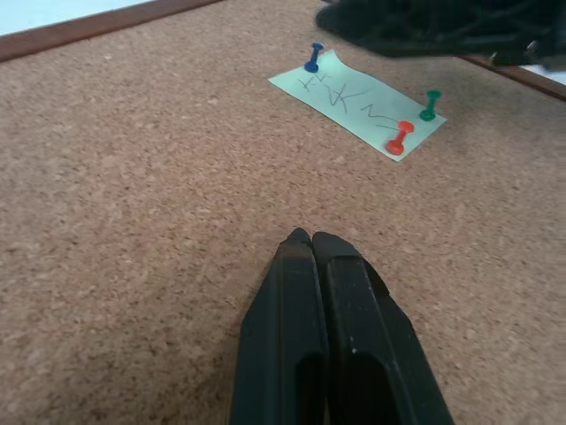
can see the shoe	No.
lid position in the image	No lid in this image.
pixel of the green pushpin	(431,106)
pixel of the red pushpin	(398,138)
